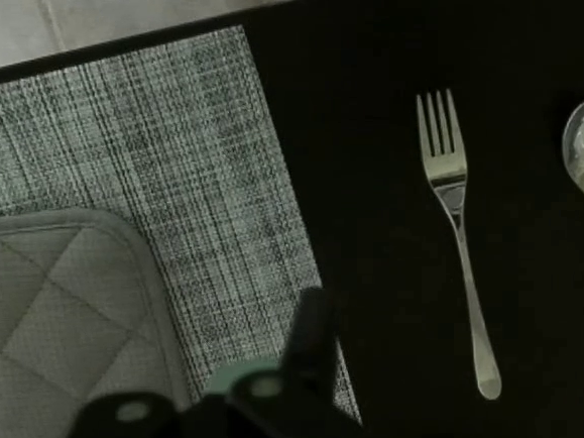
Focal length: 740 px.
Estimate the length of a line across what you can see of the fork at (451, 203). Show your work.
True span ≈ 17.6 cm
Opposite edges: (433, 93), (483, 395)
Span in the image = √((483 - 433)² + (395 - 93)²) = 306 px
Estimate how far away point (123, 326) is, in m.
0.40
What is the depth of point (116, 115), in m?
0.37
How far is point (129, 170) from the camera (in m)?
0.38
